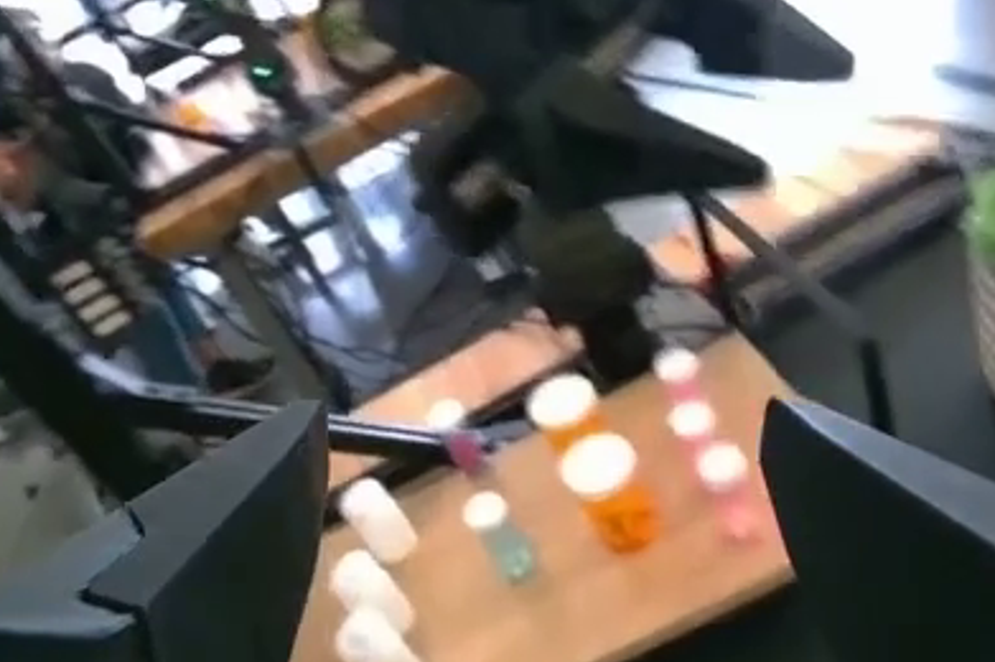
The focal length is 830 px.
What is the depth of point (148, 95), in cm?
201.9
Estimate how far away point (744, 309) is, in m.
0.679
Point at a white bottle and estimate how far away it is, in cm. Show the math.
Pixel: (365, 586)
Endpoints: (339, 559), (404, 633)
Size in the image = √((404 - 339)² + (633 - 559)²) = 98 px
True size ≈ 6.4 cm
Depth = focal length · true size / size in the image = 830 · 6.4 / 98 = 54.2 cm
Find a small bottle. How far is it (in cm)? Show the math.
Pixel: (370, 510)
Endpoints: (349, 485), (406, 553)
Size in the image = √((406 - 349)² + (553 - 485)²) = 89 px
True size ≈ 6.4 cm
Depth = focal length · true size / size in the image = 830 · 6.4 / 89 = 59.7 cm
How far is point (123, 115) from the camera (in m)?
1.760
